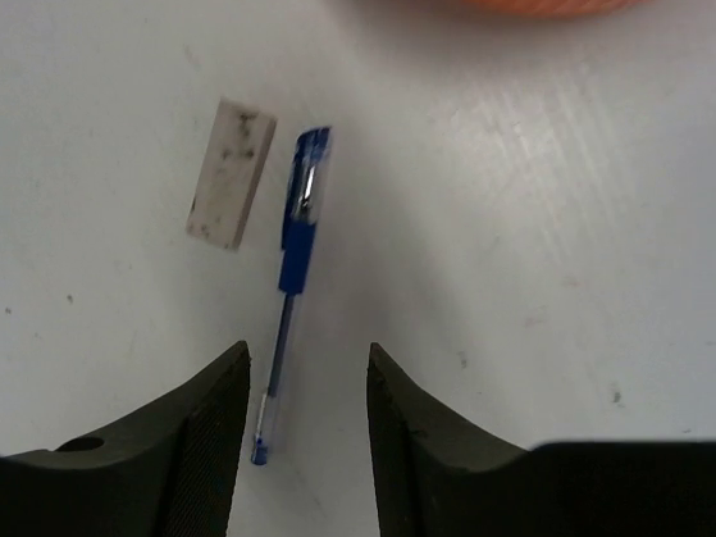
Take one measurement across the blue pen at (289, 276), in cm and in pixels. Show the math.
True size ≈ 15.0 cm
Endpoints: (255, 464), (316, 129)
Size in pixels = √((316 − 255)² + (464 − 129)²) = 341 px
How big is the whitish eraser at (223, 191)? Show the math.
True size ≈ 5.3 cm
Endpoints: (208, 241), (249, 108)
Size in pixels = √((249 − 208)² + (241 − 108)²) = 139 px
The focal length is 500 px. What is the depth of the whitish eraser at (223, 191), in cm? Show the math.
Depth = focal length × true size / size in pixels = 500 × 5.3 / 139 = 19.1 cm
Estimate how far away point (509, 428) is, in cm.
21.0
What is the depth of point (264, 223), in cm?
20.4
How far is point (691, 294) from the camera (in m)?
0.183
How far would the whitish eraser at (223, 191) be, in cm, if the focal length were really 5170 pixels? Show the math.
Depth = focal length × true size / size in pixels = 5170 × 5.3 / 139 = 197.1 cm
